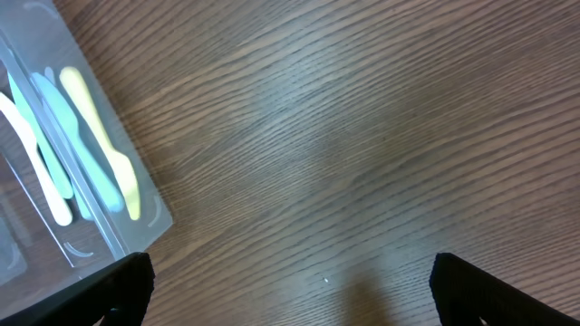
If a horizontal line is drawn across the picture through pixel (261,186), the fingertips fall below it.
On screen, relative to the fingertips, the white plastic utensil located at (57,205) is higher.
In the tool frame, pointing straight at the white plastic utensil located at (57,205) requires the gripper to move down.
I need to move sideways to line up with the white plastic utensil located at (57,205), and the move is 271 millimeters to the left.
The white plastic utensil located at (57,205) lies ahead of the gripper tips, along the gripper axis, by 216 millimeters.
